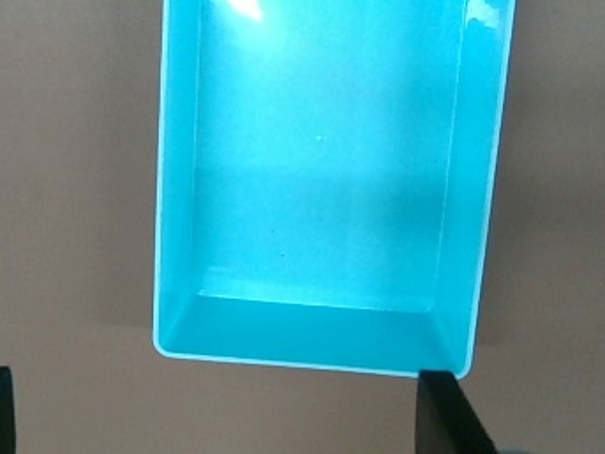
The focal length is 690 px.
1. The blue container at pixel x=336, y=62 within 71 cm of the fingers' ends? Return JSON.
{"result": true}
